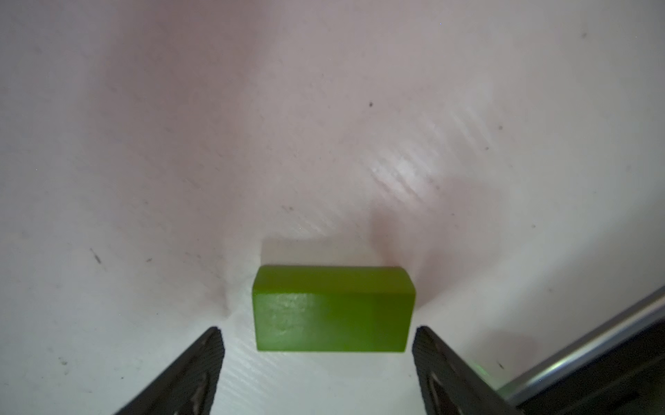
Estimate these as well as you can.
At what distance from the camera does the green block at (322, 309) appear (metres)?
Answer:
The depth is 0.087 m.
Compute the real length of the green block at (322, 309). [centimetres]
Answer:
Maybe 6.0 cm.
